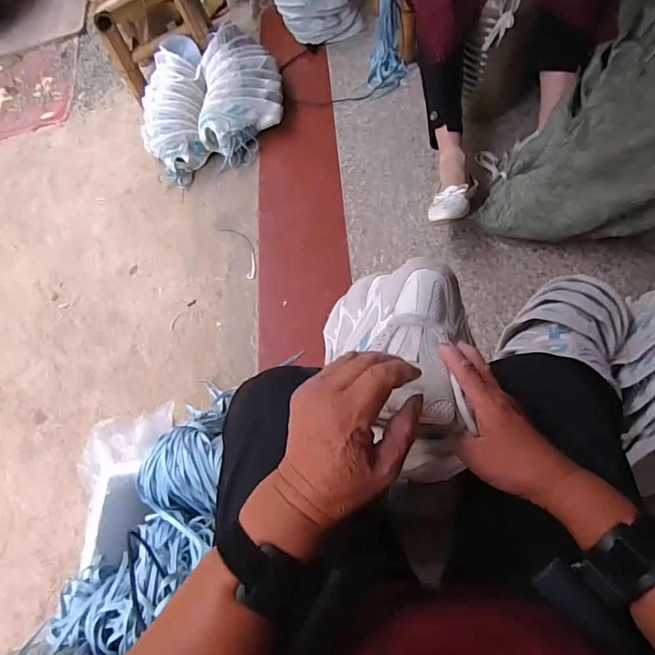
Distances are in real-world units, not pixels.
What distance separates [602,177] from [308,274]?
2.074 ft

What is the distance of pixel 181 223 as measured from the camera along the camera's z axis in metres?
1.193

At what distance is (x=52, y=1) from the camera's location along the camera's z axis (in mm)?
1746

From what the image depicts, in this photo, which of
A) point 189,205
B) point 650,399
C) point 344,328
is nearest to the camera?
point 344,328

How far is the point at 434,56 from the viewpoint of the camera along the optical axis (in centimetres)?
96.1

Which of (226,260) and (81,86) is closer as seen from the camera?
(226,260)

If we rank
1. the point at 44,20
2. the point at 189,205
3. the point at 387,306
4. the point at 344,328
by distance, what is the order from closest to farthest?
the point at 387,306, the point at 344,328, the point at 189,205, the point at 44,20

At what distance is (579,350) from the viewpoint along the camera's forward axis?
708 mm

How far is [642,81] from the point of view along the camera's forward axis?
91.0 cm

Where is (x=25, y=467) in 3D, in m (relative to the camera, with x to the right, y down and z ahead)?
(-0.652, 0.302, 0.976)

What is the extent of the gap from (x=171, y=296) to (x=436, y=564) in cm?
85.9

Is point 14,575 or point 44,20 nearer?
point 14,575

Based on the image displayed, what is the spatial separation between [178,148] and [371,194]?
1.691 feet

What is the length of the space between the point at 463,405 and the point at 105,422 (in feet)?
2.107

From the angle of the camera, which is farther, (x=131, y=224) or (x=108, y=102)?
(x=108, y=102)

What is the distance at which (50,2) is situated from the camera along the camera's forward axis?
5.743ft

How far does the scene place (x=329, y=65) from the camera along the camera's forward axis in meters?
1.344

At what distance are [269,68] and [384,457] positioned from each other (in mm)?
1252

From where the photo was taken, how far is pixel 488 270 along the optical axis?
3.270 ft

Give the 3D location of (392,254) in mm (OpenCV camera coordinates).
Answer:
(151, -169, 1042)

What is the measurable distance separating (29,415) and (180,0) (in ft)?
3.826

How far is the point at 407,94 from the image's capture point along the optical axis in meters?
1.272

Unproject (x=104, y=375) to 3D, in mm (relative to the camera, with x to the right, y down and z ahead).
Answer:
(-516, 111, 1044)
